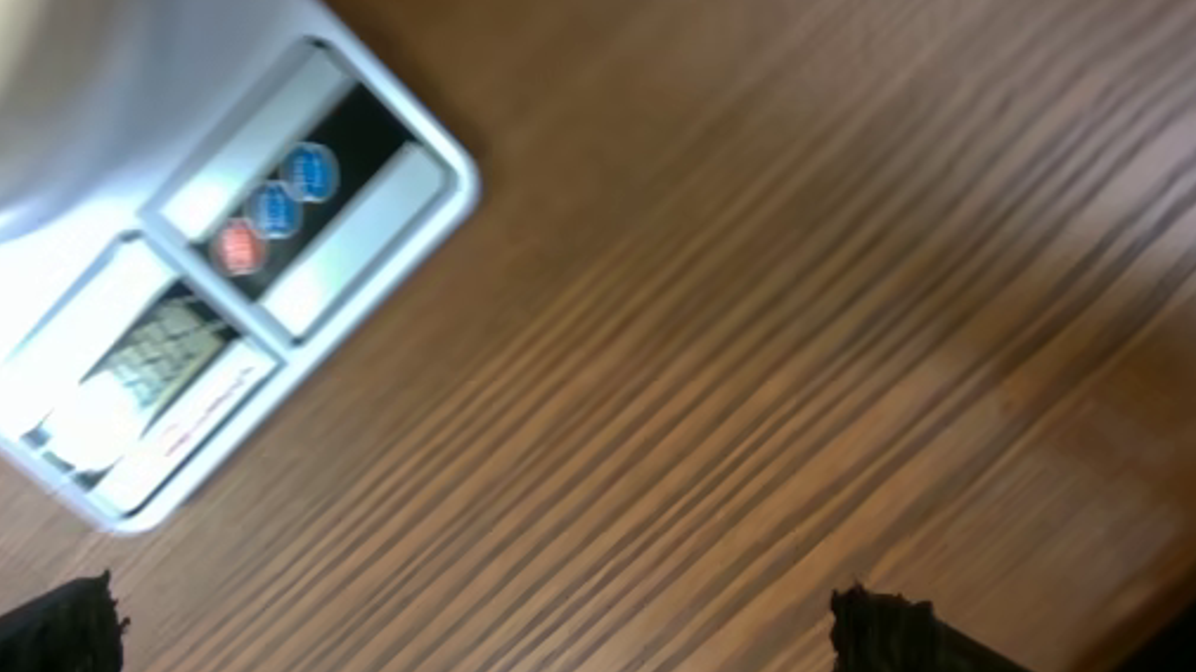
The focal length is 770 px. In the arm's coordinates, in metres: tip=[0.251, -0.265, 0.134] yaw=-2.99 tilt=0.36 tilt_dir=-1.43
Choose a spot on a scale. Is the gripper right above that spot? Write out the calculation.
Scale: at (121, 330)
Going straight down, the gripper lands at: (489, 414)
Gap right in the picture ≈ -0.105 m
Gap up in the picture ≈ 0.027 m
Picture right, in the arm's axes = (cos(yaw), sin(yaw)) = (cos(-2.99), sin(-2.99)) = (-0.989, -0.151)
Picture up, in the arm's axes = (-sin(yaw), cos(yaw)) = (0.151, -0.989)
Move = gap right · picture right + gap up · picture up = -0.105 · (-0.989, -0.151) + 0.027 · (0.151, -0.989) = (0.108, -0.011) m
Goal = tip + move = (0.251, -0.265) + (0.108, -0.011) = (0.359, -0.276) m
Length of the move = √(0.108² + (-0.011)²) = 0.109 m
Lined up (within 0.02 m)? 0.109 ≥ 0.02, so no
